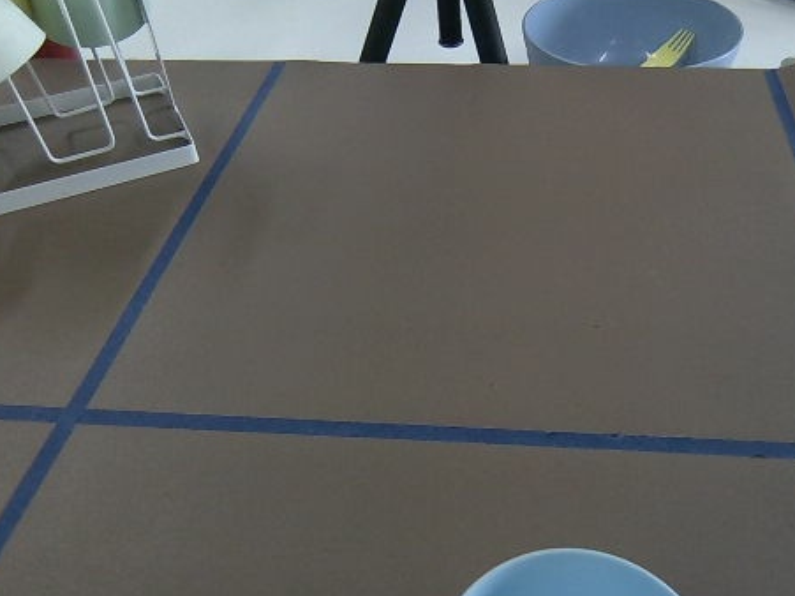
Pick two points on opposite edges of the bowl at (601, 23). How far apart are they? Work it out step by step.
Actual size ~ 19.8 cm
Edge pixels: (522, 25), (741, 25)
Apparent size = 741 - 522 = 219 px
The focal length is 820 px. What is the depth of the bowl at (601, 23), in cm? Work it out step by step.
Distance = focal length * actual size / apparent size = 820 * 19.8 / 219 = 74.1 cm
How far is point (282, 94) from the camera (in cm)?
64.0
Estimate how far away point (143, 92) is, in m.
0.633
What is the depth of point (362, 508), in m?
0.362
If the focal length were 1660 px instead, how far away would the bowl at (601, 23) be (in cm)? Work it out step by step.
Distance = focal length * actual size / apparent size = 1660 * 19.8 / 219 = 150.1 cm
